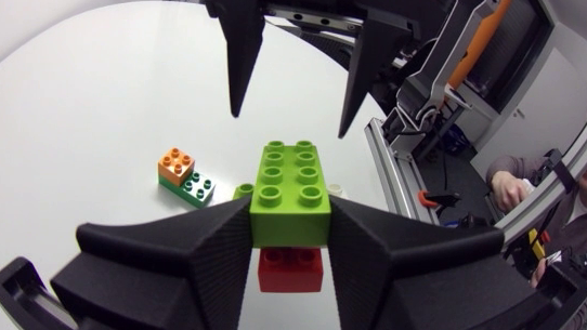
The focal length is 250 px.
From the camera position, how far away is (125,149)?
26.6cm

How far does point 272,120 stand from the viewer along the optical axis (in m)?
0.428

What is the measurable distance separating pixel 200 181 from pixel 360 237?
24.5 centimetres

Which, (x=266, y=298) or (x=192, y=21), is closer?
(x=266, y=298)

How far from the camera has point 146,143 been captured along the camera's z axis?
28.7 cm

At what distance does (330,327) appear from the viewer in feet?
0.757

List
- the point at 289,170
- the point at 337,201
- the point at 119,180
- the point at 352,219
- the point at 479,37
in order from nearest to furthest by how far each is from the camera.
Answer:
the point at 352,219
the point at 337,201
the point at 289,170
the point at 119,180
the point at 479,37

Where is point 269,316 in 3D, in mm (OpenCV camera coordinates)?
(-24, 157, 219)

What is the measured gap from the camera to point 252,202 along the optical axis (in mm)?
99

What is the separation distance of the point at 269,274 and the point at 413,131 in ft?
1.328

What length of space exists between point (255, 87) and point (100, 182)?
348mm

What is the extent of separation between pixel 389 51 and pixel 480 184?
3.246 meters

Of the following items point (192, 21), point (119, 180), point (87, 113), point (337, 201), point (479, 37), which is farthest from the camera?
point (479, 37)

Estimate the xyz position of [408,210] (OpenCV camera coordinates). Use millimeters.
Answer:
(180, 75, 353)

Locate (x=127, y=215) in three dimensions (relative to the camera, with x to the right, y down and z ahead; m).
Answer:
(-0.179, 0.061, 0.220)

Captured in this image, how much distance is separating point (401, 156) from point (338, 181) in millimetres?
150

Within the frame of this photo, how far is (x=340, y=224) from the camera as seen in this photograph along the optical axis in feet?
0.269

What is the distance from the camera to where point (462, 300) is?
0.103 feet

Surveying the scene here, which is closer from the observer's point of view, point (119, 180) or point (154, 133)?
point (119, 180)

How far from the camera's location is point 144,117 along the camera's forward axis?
312mm

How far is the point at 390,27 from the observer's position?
0.419ft

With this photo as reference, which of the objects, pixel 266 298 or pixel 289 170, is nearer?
pixel 289 170

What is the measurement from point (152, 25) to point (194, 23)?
135 mm
